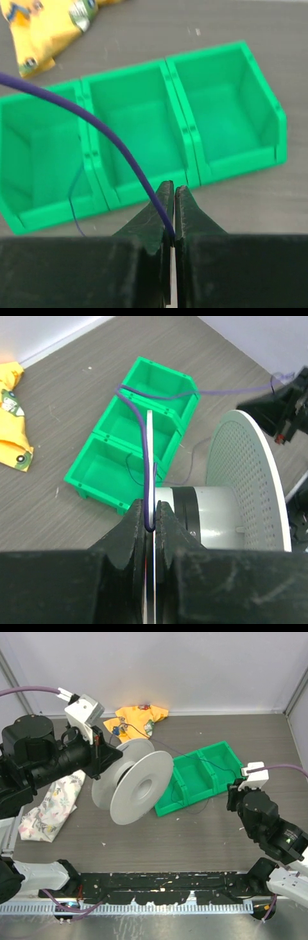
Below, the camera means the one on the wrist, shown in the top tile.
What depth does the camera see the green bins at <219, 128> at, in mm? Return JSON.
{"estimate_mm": 428}
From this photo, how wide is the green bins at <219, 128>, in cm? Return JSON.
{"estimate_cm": 11.9}
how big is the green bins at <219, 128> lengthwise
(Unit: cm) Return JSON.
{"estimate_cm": 18.4}
